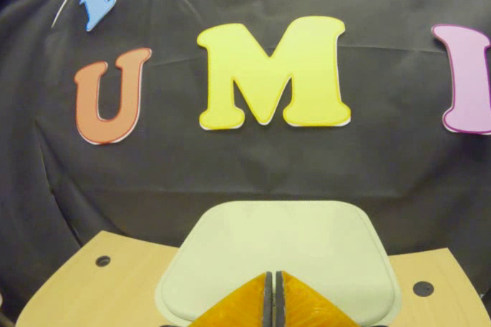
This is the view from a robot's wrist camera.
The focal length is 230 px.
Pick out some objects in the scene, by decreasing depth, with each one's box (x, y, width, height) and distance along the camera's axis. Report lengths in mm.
1. yellow letter M: [197, 16, 154, 114], 435 mm
2. pale green mat: [155, 201, 247, 125], 219 mm

